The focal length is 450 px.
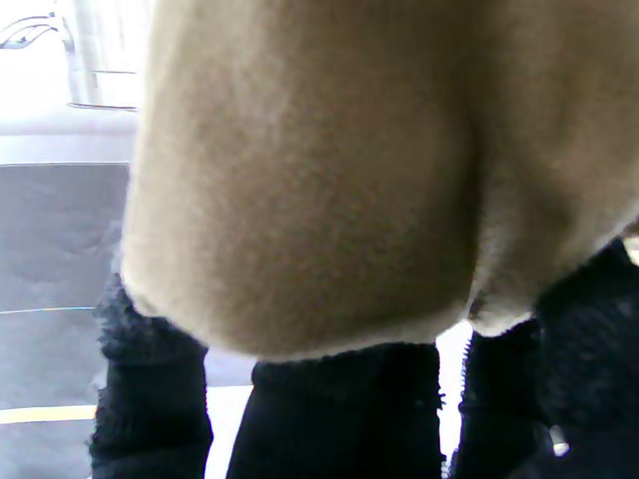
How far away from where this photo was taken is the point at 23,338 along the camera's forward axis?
22.30 inches

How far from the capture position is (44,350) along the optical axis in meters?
0.576

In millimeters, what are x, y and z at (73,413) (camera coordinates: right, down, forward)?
(-316, 227, 614)

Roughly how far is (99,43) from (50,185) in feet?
0.520

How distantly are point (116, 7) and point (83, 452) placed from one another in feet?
1.840

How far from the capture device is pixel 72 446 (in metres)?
0.633

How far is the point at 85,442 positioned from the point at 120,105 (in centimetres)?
44.9

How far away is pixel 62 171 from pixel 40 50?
120 mm

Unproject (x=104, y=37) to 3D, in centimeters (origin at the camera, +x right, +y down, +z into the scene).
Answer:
(-21.3, -20.3, 47.7)

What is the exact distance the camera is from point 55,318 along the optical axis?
56.4cm

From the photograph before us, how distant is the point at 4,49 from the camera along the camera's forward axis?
1.535 feet

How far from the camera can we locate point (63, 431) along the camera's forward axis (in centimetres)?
62.1

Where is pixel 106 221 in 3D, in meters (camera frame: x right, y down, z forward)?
(-0.238, -0.020, 0.536)

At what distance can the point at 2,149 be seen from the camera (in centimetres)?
49.6

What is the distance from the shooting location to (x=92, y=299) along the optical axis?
1.848ft

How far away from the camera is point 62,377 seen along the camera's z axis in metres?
0.593
